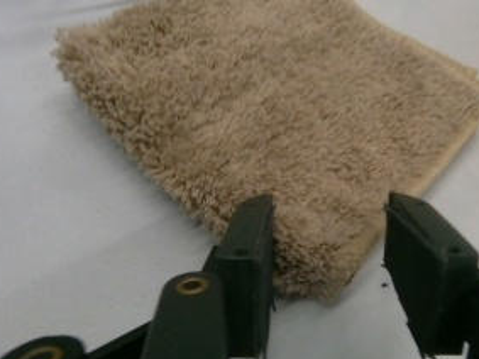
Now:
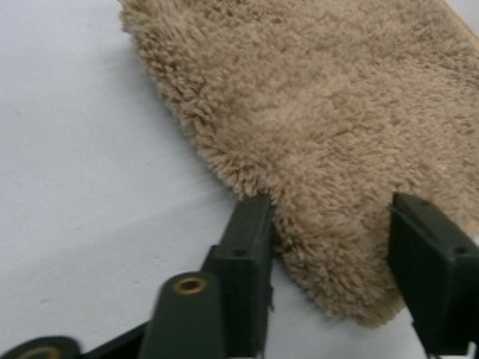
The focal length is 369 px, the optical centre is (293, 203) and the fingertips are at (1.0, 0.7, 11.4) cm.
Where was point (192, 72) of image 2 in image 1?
[130, 103]
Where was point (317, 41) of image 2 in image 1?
[243, 52]
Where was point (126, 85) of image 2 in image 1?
[72, 126]
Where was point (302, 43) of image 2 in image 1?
[229, 56]
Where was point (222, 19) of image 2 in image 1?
[151, 51]
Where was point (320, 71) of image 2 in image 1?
[250, 80]
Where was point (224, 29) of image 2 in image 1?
[154, 60]
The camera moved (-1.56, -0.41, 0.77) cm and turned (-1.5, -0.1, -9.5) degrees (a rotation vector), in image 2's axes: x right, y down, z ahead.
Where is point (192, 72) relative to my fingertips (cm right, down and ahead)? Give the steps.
Match in image 1: (130, 103)
Lens distortion: small
Corrected for the turn = (130, 103) rotated by (1.5, 0.1, 9.5) degrees = (149, 67)
Disparity in x = 149 - 192 = -43 px
Pixels from centre = 149 - 293 = -144 px
Depth = (focal length * move right - pixels from centre * move ahead) / disparity = (369 * (-1.56) - (-144) * 0.77) / (-43) = (-575.64 - (-110.88)) / (-43) = -464.76 / (-43) = 10.8 cm
Right of the camera = (x - centre x) * depth / focal length = (192 - 293) * 10.8 / 369 = -3.0 cm
Down from the camera = (y - centre y) * depth / focal length = (72 - 203) * 10.8 / 369 = -3.8 cm
Offset = (right, down, depth) - fingertips = (-3.0, -3.8, 10.8) - (1.0, 0.7, 11.4) = (-4.0, -4.5, -0.6) cm
Would closing now pinch that exact spot? no
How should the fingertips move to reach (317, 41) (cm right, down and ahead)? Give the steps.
Match in image 1: (243, 52)
Lens distortion: small
Corrected for the turn = (243, 52) rotated by (1.5, 0.1, 9.5) degrees = (270, 34)
Disparity in x = 270 - 317 = -47 px
Pixels from centre = 270 - 293 = -23 px
Depth = (focal length * move right - pixels from centre * move ahead) / disparity = (369 * (-1.56) - (-23) * 0.77) / (-47) = (-575.64 - (-17.71)) / (-47) = -557.93 / (-47) = 11.9 cm
Right of the camera = (x - centre x) * depth / focal length = (317 - 293) * 11.9 / 369 = 0.8 cm
Down from the camera = (y - centre y) * depth / focal length = (41 - 203) * 11.9 / 369 = -5.2 cm
Offset = (right, down, depth) - fingertips = (0.8, -5.2, 11.9) - (1.0, 0.7, 11.4) = (-0.2, -5.9, 0.5) cm
Would closing now pinch that exact spot? no
